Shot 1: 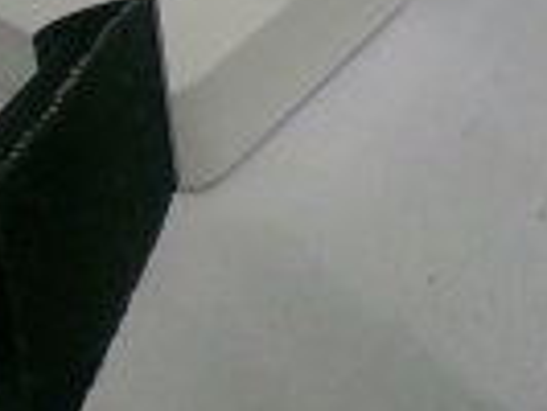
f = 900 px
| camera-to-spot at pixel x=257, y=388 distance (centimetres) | 17 |
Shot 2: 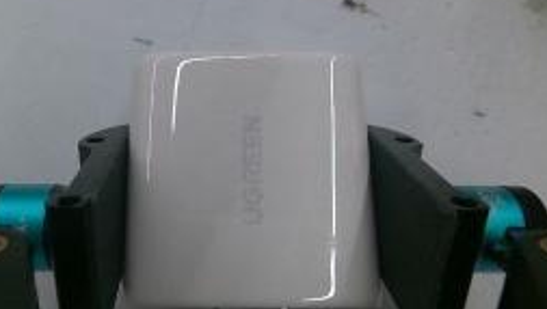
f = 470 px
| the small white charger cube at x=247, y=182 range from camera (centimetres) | 8 |
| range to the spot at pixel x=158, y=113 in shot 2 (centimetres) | 8 |
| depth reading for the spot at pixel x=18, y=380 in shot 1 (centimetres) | 8 |
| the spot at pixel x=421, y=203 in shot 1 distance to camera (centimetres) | 19 |
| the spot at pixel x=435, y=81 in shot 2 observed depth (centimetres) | 13 |
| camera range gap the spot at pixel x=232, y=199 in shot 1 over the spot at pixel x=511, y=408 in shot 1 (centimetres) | 4 |
